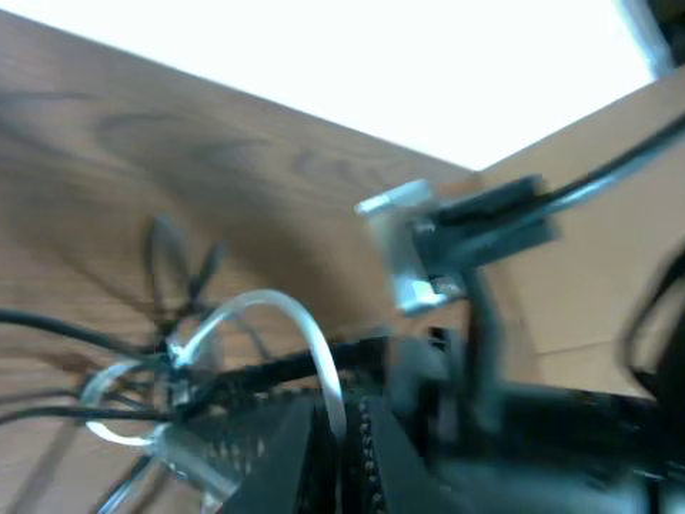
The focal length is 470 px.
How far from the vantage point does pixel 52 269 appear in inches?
13.86

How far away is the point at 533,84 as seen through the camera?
0.720 m

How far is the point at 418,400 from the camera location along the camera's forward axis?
0.507 feet

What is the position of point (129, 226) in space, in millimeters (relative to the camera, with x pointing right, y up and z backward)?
(-189, 27, -409)

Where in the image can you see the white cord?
(269,299)

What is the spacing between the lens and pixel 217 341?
17.12 inches

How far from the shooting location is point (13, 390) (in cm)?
31.0

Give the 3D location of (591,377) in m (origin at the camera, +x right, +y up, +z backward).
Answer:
(0.470, -0.228, -0.872)

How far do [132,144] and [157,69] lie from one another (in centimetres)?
10.6

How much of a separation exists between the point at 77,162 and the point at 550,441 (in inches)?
16.06

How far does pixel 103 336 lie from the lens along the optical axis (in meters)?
0.364

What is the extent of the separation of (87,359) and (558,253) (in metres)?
0.836

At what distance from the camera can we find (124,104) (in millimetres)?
444

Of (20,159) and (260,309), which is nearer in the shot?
(20,159)

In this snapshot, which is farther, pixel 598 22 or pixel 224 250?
pixel 598 22

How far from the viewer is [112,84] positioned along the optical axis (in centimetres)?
44.1

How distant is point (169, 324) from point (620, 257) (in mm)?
783

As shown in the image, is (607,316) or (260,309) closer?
(260,309)
